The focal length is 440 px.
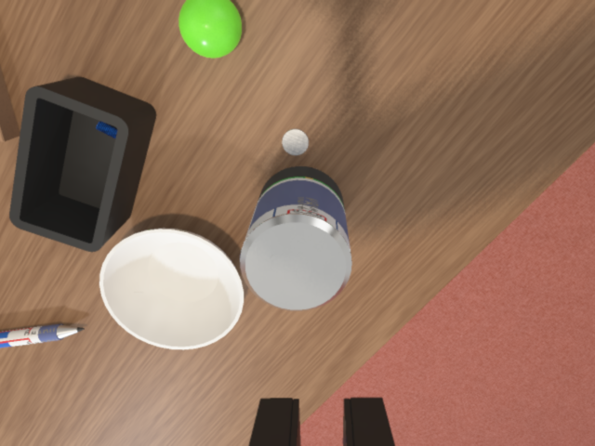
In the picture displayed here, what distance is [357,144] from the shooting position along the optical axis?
365 mm

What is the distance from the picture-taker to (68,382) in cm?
48.7

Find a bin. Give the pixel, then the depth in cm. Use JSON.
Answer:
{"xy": [79, 162], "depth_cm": 38.0}

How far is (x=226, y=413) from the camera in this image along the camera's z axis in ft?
1.63

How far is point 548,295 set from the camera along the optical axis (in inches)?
54.48

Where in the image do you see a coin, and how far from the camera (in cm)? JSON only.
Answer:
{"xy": [295, 142], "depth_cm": 36.5}

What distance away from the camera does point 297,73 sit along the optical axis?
345 mm

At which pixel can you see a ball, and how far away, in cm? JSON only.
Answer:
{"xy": [210, 26], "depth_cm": 29.5}

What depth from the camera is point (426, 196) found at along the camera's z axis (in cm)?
38.2

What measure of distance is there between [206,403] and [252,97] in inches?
13.20

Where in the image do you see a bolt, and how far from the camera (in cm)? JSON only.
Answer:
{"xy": [107, 129], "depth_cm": 35.8}

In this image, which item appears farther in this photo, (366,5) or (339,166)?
(339,166)

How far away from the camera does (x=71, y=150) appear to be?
37.6 centimetres

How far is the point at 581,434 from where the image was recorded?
163.3 centimetres

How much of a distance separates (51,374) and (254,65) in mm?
387

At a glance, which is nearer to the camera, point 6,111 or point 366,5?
point 366,5

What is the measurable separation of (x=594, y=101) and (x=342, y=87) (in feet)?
0.67

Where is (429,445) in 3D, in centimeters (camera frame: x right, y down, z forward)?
(51.4, 86.0, 168.4)

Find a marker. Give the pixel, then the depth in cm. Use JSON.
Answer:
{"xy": [12, 337], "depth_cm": 44.6}

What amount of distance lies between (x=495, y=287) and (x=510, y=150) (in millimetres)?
1148

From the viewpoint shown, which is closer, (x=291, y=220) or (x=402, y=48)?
(x=291, y=220)

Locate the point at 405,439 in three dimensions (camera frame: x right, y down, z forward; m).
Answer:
(0.418, 0.831, 1.676)

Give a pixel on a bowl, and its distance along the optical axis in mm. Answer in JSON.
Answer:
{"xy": [171, 288], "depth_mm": 427}
